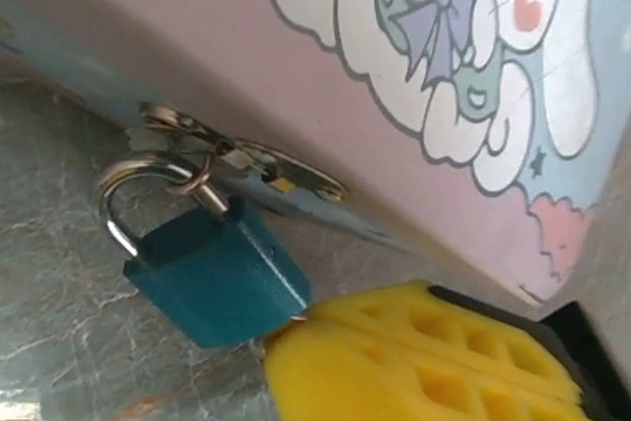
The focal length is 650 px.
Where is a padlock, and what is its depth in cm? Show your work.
Location: (207, 267)
Edge pixels: (143, 292), (246, 204)
Size in pixels = sqrt((246 - 143)**2 + (292 - 204)**2) = 135 px
True size ~ 2.4 cm
Distance from the camera = focal length * true size / size in pixels = 650 * 2.4 / 135 = 11.6 cm
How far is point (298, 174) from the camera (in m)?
0.088
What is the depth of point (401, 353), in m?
0.127
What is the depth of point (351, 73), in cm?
7.6
